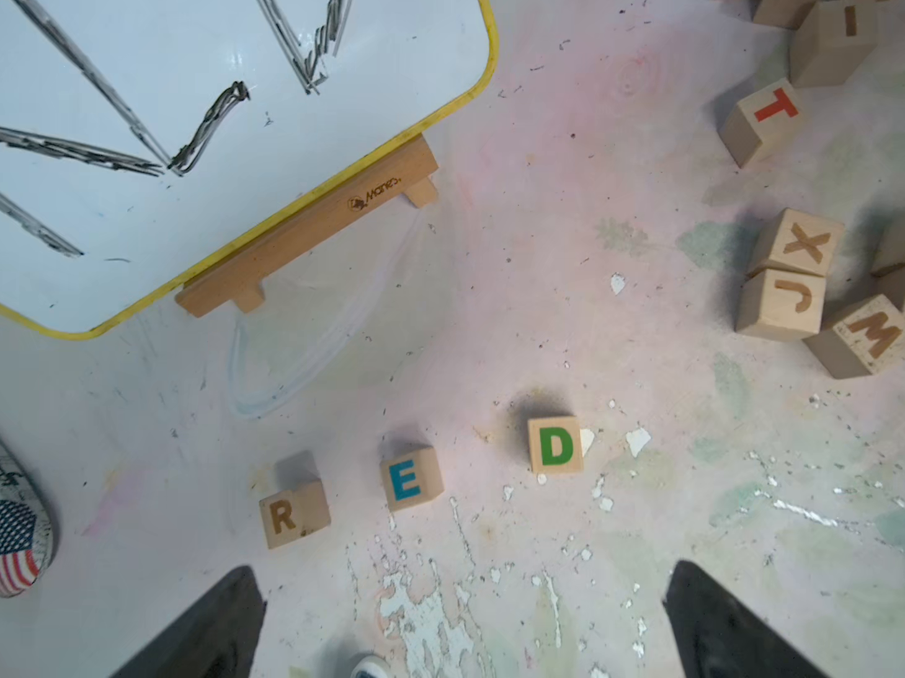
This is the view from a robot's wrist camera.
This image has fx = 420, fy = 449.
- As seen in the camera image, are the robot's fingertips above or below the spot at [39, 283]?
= below
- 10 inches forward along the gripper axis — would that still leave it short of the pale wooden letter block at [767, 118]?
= no
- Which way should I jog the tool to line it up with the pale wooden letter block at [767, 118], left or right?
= right
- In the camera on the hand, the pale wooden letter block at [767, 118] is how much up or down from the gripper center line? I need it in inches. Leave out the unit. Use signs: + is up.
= 3.2
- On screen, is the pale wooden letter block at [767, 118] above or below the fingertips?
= above
